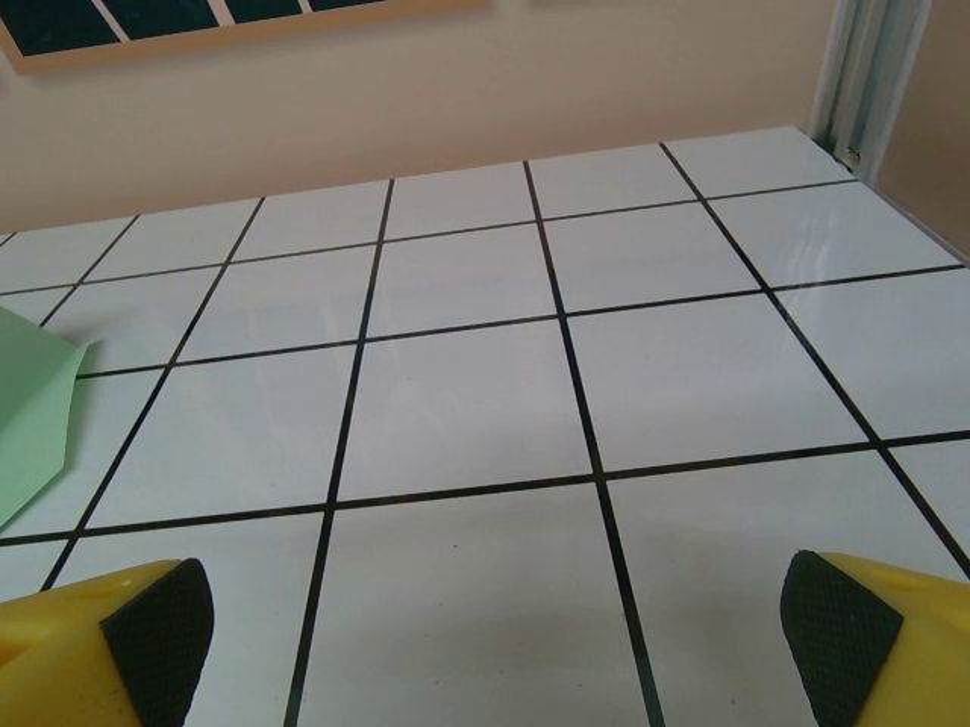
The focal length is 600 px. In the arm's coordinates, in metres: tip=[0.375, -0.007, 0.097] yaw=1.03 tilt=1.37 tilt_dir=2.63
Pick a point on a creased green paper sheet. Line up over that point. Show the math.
Creased green paper sheet: pixel (38, 362)
Going straight down, the gripper lands: below the picture
Error right in the picture ≈ -0.242 m
Error up in the picture ≈ 0.189 m
Picture right, in the arm's axes = (cos(yaw), sin(yaw)) = (cos(1.03), sin(1.03)) = (0.515, 0.857)
Picture up, in the arm's axes = (-sin(yaw), cos(yaw)) = (-0.857, 0.515)
Move = error right × picture right + error up × picture up = -0.242 × (0.515, 0.857) + 0.189 × (-0.857, 0.515) = (-0.287, -0.110) m
Goal = tip + move = (0.375, -0.007) + (-0.287, -0.110) = (0.088, -0.117) m
Length of the move = √((-0.287)² + (-0.110)²) = 0.307 m
Lined up to begin with (within 0.02 m)? 0.307 ≥ 0.02, so no
